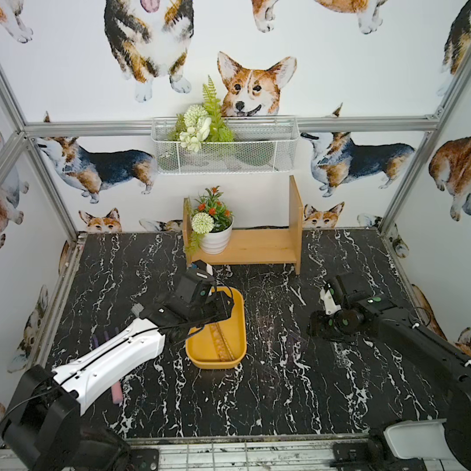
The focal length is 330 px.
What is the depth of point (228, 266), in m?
1.140
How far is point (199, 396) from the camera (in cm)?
85.8
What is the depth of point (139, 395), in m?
0.861
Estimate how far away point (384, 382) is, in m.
0.880
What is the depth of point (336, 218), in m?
1.256
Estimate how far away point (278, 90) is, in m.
0.897
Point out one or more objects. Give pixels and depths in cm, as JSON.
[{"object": "potted flower plant", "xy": [211, 221], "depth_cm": 95.4}, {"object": "white wire basket", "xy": [184, 145], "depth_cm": 84.8}, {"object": "green fern white flowers", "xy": [197, 125], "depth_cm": 81.0}]
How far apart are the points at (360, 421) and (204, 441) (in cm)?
39.4
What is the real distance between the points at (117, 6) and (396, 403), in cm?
117.3
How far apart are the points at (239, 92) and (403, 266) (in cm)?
83.4
